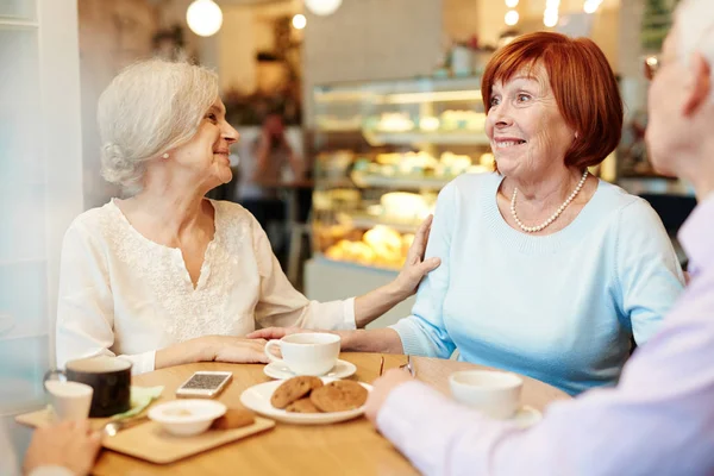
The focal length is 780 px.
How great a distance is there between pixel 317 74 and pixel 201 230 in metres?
5.47

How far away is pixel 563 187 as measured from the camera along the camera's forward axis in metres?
2.20

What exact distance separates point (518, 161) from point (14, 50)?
63.2 inches

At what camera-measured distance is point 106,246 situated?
6.85 feet

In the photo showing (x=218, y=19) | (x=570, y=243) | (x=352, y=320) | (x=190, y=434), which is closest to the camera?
(x=190, y=434)

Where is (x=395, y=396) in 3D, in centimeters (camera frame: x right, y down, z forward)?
(7, 27, 131)

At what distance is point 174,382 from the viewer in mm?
1767

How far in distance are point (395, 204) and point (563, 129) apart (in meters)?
3.15

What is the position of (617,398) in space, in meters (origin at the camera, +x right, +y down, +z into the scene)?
(0.32, 0.20, 0.97)

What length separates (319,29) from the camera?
24.4 feet

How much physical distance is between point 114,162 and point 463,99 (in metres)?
3.08

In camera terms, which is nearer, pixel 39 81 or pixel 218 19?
pixel 39 81

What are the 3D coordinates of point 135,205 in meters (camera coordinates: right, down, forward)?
(-0.64, -0.09, 2.25)

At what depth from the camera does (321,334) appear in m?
1.81

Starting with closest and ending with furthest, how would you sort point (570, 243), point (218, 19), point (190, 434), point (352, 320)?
point (190, 434) → point (570, 243) → point (352, 320) → point (218, 19)

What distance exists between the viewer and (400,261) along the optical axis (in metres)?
5.26

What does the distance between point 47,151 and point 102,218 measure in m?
0.50

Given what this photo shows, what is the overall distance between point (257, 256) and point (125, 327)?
1.60 feet

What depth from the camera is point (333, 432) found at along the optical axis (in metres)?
1.43

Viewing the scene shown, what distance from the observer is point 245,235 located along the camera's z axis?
239 cm

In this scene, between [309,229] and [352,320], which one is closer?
[352,320]

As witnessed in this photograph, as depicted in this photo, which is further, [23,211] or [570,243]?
[23,211]

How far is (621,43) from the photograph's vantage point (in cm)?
537
